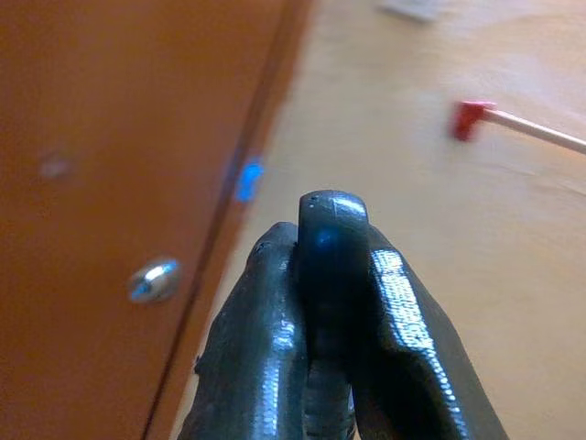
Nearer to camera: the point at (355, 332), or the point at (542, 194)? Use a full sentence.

Of the point at (355, 332) and the point at (542, 194), the camera is closer to the point at (355, 332).

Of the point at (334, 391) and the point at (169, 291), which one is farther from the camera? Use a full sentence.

Of the point at (169, 291) and the point at (334, 391), the camera is farther from the point at (169, 291).

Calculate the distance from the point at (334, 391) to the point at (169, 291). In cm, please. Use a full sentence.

The distance of the point at (334, 391) from the point at (169, 291) is about 53 cm.

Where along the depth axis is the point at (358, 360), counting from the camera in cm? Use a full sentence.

From the lens, the point at (358, 360) is about 7 cm away.

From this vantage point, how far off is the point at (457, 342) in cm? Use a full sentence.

The depth of the point at (457, 342) is 6 cm.

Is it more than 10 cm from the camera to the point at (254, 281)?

No.

